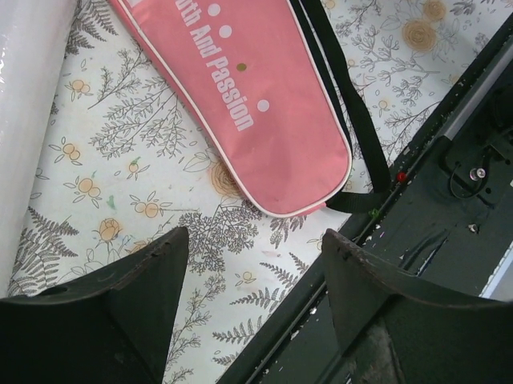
[INFO] the tote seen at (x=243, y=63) lateral displacement from the jaws: left by 1 centimetre
[INFO] forward distance from fingertips along the approach axis to the tote: 18 centimetres
